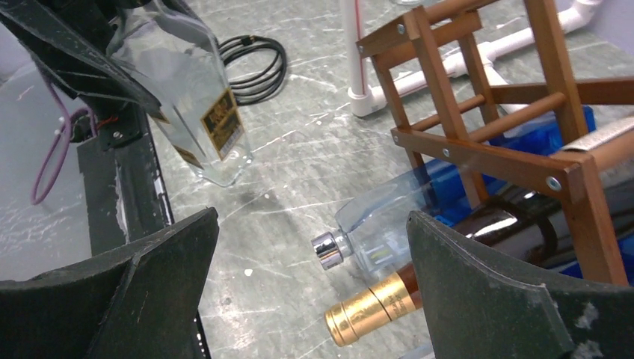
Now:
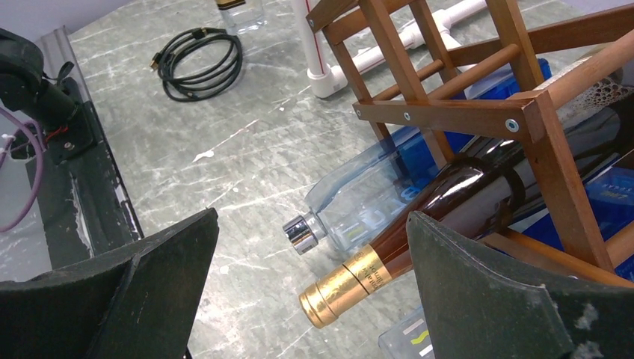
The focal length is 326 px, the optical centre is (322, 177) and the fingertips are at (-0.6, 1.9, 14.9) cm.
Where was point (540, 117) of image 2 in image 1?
[583, 182]
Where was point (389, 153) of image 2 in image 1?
[423, 184]
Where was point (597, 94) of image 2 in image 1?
out of view
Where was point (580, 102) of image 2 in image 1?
[624, 164]
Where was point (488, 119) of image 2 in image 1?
[529, 172]
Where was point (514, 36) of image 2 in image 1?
[561, 84]
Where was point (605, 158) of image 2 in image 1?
out of view
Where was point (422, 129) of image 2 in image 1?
[459, 165]
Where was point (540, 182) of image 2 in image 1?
[575, 238]
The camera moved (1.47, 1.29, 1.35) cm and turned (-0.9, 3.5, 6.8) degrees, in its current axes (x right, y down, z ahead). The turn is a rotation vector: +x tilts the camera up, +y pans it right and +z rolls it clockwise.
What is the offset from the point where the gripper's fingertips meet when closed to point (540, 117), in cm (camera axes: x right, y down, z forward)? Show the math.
In image 1: (583, 182)
Lens distortion: small
With the camera's turn undone = (583, 182) rotated by (0.9, -3.5, -6.8) degrees = (551, 148)
Parallax in y = 148 − 117 = 31 px
Pixels from centre = 148 − 177 = -29 px
Depth = (focal length × move down − pixels from centre × move ahead) ÷ parallax = (326 × 1.29 − (-29) × 1.35) ÷ 31 = (420.54 − (-39.15)) ÷ 31 = 459.69 ÷ 31 = 14.8 cm
Right of the camera = (x − centre x) × depth ÷ focal length = (540 − 322) × 14.8 ÷ 326 = 9.9 cm
Down from the camera = (y − centre y) × depth ÷ focal length = (117 − 177) × 14.8 ÷ 326 = -2.7 cm
From the fingertips = (right, down, depth) − fingertips = (9.9, -2.7, 14.8) − (-0.6, 1.9, 14.9) = (10.5, -4.6, -0.1) cm
Between the fingers? no
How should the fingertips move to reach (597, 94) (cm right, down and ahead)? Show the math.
In image 1: out of view, so can't triangulate
Depth by eye ≈ 20.8 cm
Right of the camera ≈ 17.8 cm
Down from the camera ≈ -5.4 cm
From the fingertips = (right, down, depth) − fingertips = (17.8, -5.4, 20.8) − (-0.6, 1.9, 14.9) = (18.4, -7.3, 5.9) cm
Between the fingers? no
